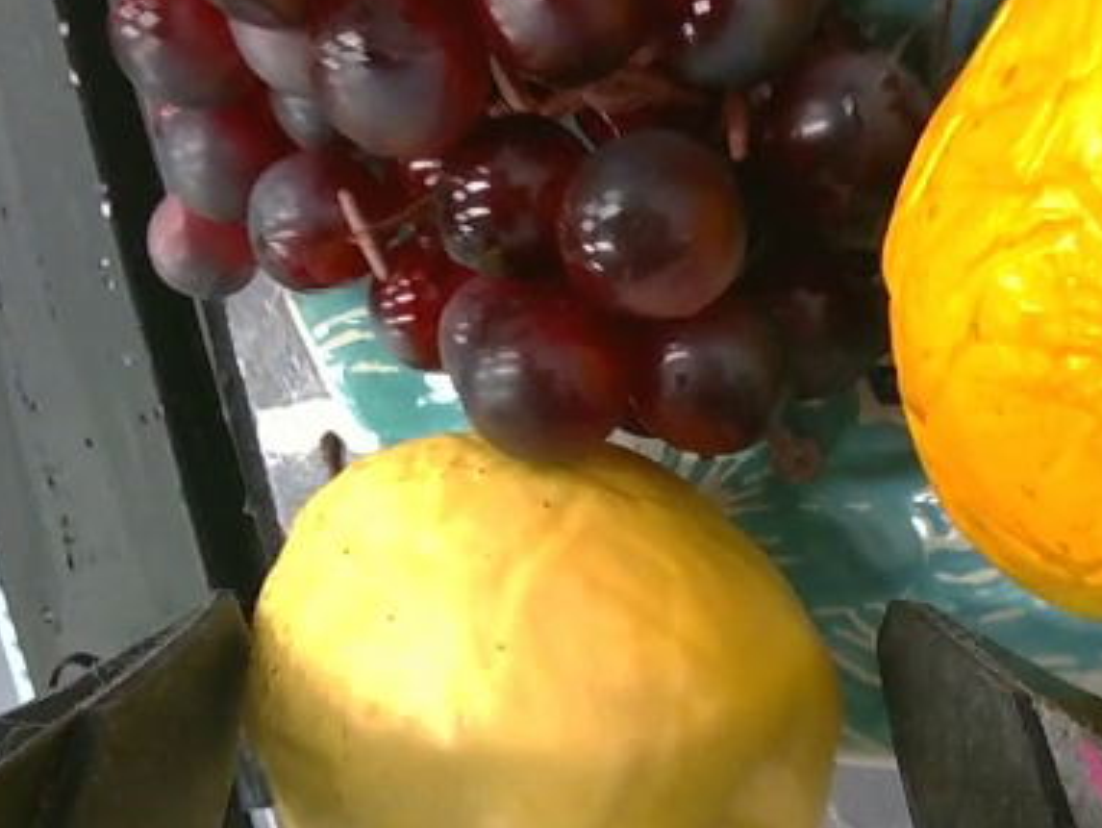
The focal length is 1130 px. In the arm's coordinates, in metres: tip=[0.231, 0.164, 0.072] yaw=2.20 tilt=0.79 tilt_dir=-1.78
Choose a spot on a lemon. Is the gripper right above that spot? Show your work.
Lemon: pixel (555, 745)
Going straight down, the gripper lands at: (562, 644)
Offset right in the image ~ 0.017 m
Offset up in the image ~ 0.003 m
Image right, in the arm's axes = (cos(yaw), sin(yaw)) = (cos(2.20), sin(2.20)) = (-0.589, 0.808)
Image up, in the arm's axes = (-sin(yaw), cos(yaw)) = (-0.808, -0.589)
Move = offset right * image right + offset up * image up = 0.017 * (-0.589, 0.808) + 0.003 * (-0.808, -0.589) = (-0.012, 0.012) m
Goal = tip + move = (0.231, 0.164) + (-0.012, 0.012) = (0.219, 0.176) m
Distance to move = sqrt((-0.012)**2 + 0.012**2) = 0.017 m
Lined up (within 0.02 m)? 0.017 < 0.02, so yes
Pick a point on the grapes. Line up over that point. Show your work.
Grapes: pixel (497, 82)
Going straight down, the gripper lands at: (562, 644)
Offset right in the image ~ -0.005 m
Offset up in the image ~ 0.071 m
Image right, in the arm's axes = (cos(yaw), sin(yaw)) = (cos(2.20), sin(2.20)) = (-0.589, 0.808)
Image up, in the arm's axes = (-sin(yaw), cos(yaw)) = (-0.808, -0.589)
Move = offset right * image right + offset up * image up = -0.005 * (-0.589, 0.808) + 0.071 * (-0.808, -0.589) = (-0.054, -0.046) m
Goal = tip + move = (0.231, 0.164) + (-0.054, -0.046) = (0.177, 0.118) m
Distance to move = sqrt((-0.054)**2 + (-0.046)**2) = 0.071 m
Lined up before the move (within 0.02 m)? 0.071 >= 0.02, so no
